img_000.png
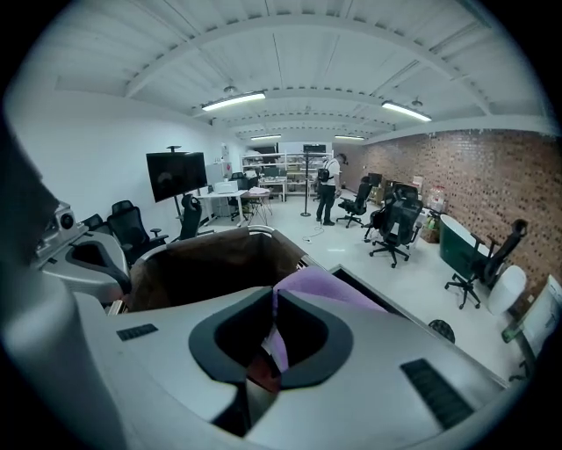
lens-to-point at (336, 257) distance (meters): 1.92
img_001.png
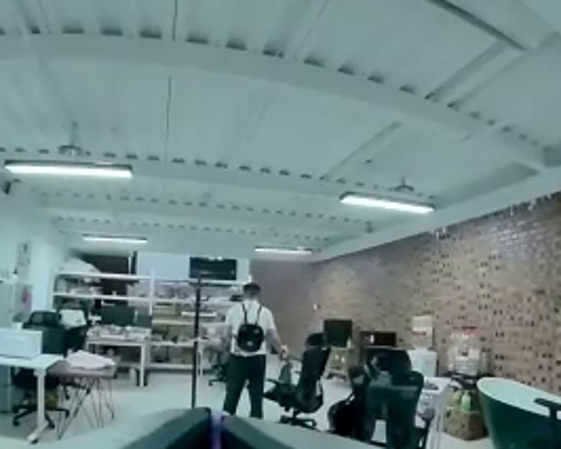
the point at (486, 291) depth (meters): 3.38
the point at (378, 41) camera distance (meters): 1.81
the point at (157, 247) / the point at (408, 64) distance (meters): 4.00
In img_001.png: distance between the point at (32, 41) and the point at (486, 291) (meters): 4.61
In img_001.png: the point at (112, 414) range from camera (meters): 3.00
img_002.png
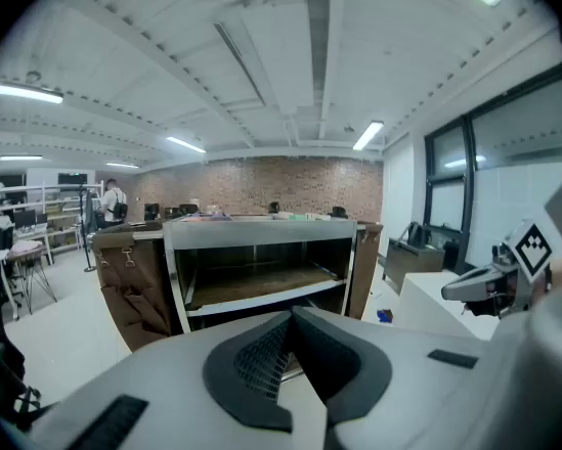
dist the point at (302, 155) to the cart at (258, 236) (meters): 3.84
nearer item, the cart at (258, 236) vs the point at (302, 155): cart at (258, 236)
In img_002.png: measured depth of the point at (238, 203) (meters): 4.23
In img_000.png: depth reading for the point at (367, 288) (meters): 0.17
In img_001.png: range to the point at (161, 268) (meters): 4.66
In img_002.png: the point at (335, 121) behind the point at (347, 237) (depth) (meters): 2.06
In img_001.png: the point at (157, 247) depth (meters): 4.58
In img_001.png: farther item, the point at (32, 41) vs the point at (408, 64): point at (408, 64)
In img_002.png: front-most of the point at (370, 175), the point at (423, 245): point at (423, 245)
